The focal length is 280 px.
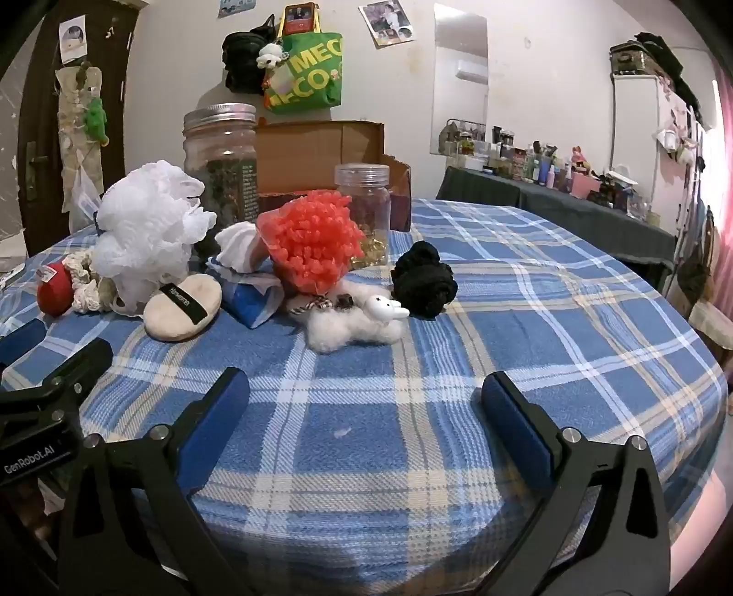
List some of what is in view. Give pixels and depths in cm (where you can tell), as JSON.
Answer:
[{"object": "cluttered side table", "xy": [549, 192]}, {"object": "white plush toy", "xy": [357, 321], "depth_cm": 13.3}, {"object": "large lidded jar", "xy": [221, 161], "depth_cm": 15.9}, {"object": "cardboard box", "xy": [320, 151], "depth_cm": 48.2}, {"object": "white mesh bath puff", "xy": [147, 229]}, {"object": "beige powder puff", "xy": [183, 307], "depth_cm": 13.4}]

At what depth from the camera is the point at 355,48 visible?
971mm

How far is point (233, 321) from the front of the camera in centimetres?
14.6

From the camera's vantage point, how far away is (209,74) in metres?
0.95

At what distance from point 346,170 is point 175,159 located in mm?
1544

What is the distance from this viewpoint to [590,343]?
13.3 cm

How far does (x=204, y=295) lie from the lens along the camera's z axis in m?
0.14

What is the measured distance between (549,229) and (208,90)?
1.56 meters

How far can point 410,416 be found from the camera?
0.316ft

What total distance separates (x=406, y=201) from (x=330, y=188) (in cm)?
27.7

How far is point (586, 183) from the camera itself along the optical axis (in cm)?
102.6

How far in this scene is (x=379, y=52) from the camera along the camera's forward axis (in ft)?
3.23

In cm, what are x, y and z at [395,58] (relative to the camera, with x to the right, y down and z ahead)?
(14.7, -111.3, 100.2)

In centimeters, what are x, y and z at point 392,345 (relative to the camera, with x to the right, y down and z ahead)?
(1.3, 2.6, 13.4)

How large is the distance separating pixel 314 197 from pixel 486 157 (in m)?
1.34

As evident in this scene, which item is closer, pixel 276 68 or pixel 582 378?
pixel 582 378

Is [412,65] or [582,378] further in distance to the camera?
[412,65]

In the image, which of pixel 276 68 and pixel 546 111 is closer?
pixel 276 68
